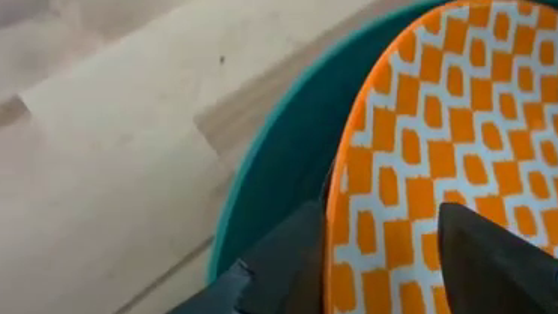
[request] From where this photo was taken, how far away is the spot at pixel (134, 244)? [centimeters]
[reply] 17.7 centimeters
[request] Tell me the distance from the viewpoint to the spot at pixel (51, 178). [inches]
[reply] 7.1 inches
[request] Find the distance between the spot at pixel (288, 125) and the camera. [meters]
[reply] 0.160 meters
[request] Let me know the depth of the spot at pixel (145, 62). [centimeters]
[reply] 19.7 centimeters
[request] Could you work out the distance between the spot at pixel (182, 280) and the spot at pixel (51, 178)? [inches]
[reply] 2.3 inches
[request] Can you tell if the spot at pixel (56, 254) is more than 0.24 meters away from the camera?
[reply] No
